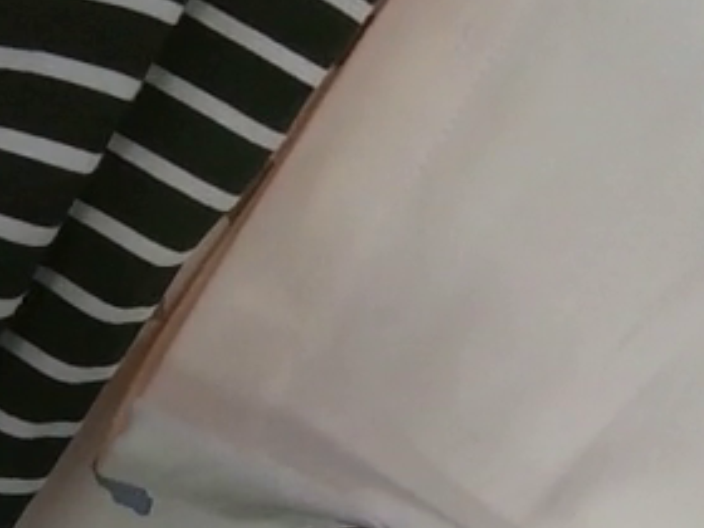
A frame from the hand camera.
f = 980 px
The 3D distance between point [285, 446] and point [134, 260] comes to 66 millimetres.
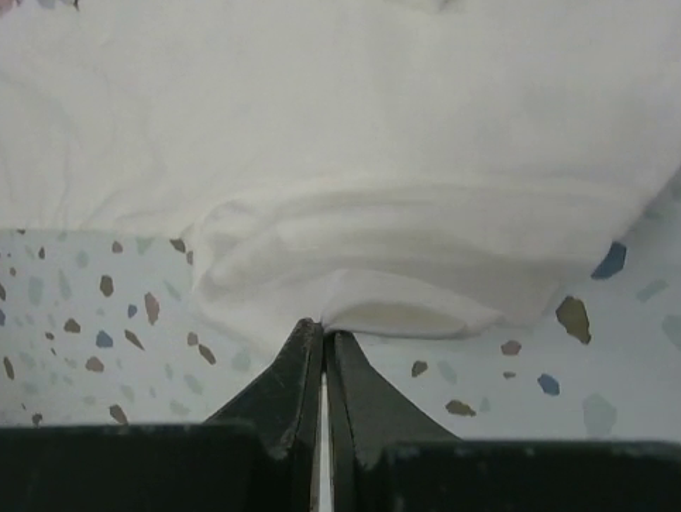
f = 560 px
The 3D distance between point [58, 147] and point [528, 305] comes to 273 millimetres.
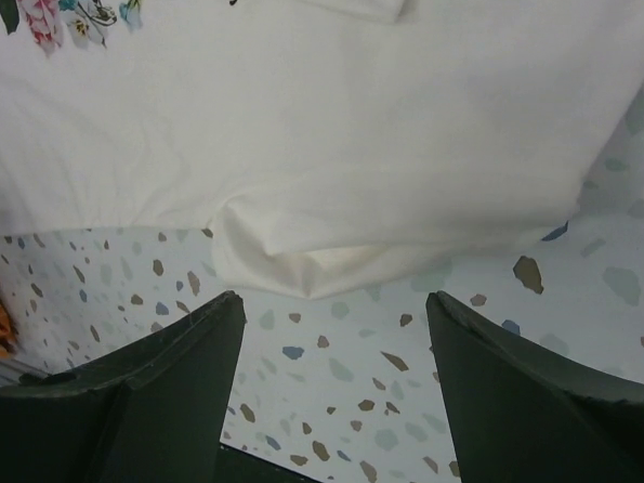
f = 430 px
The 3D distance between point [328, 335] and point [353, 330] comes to 20 millimetres.
